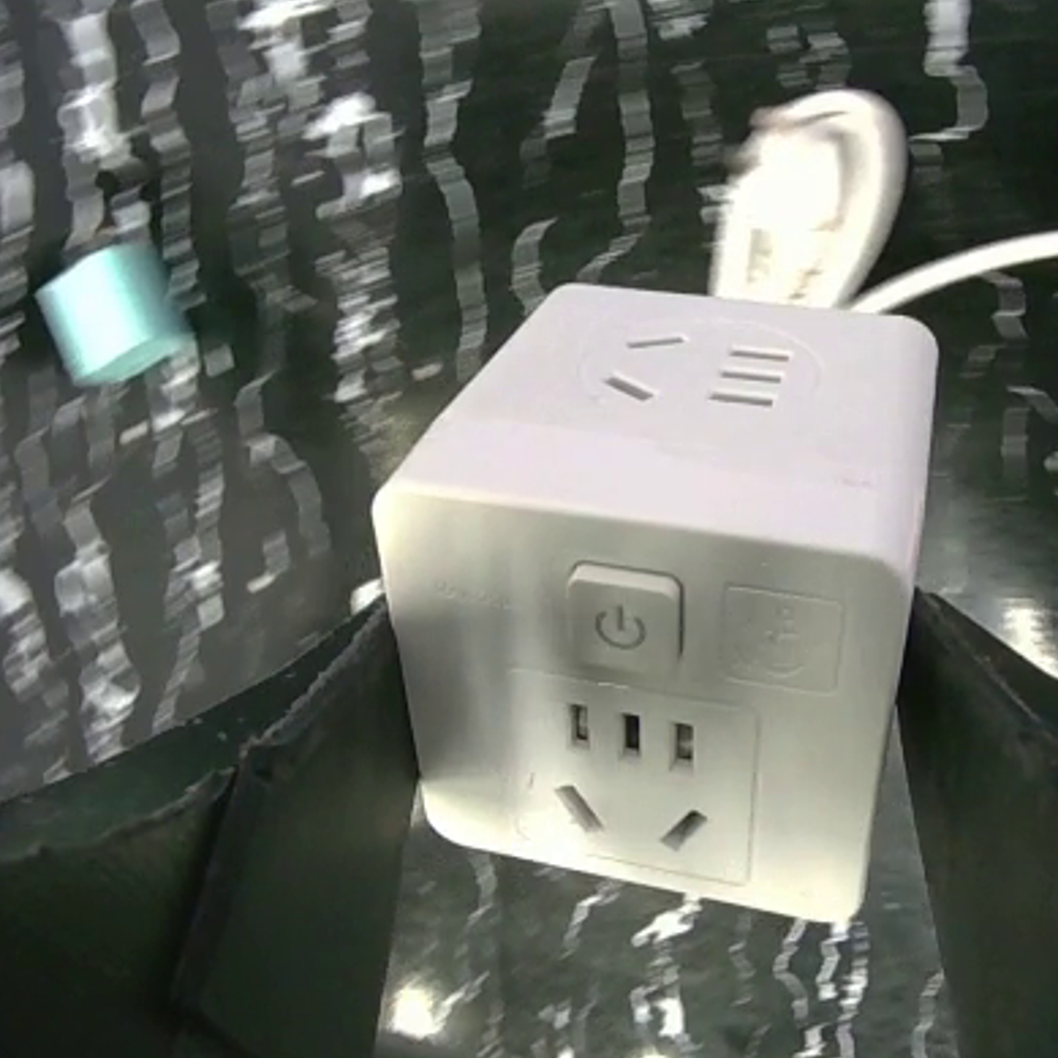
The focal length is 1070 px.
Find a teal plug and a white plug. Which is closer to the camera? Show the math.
Teal plug: pixel (115, 325), depth ≈ 42.8 cm
White plug: pixel (648, 537), depth ≈ 10.7 cm
Depths: 10.7 < 42.8
Closer: white plug
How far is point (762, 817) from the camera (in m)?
0.122
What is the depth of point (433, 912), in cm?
44.6
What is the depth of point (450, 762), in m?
0.130
